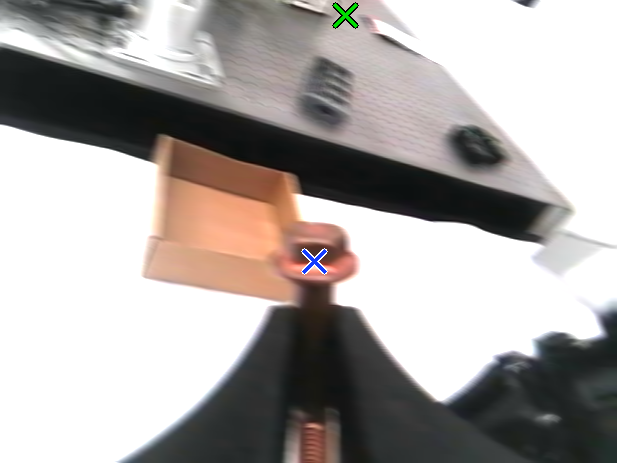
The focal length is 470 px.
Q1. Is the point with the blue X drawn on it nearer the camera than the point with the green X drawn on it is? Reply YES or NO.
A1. YES.

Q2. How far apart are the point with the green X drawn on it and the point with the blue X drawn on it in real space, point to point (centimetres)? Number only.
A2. 123.3

